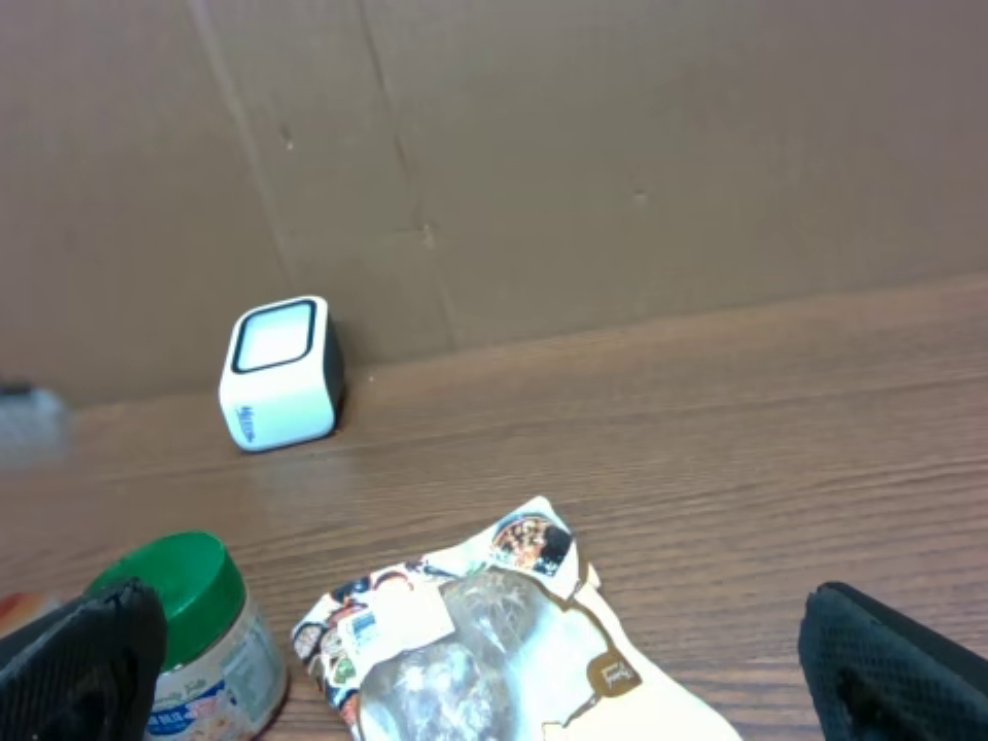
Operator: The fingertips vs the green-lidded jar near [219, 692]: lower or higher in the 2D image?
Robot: higher
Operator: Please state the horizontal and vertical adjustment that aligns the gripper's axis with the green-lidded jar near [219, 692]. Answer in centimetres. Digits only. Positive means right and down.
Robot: -11.5, 17.3
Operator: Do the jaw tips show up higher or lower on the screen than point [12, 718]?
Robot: higher
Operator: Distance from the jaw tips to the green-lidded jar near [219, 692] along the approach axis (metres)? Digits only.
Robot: 0.128
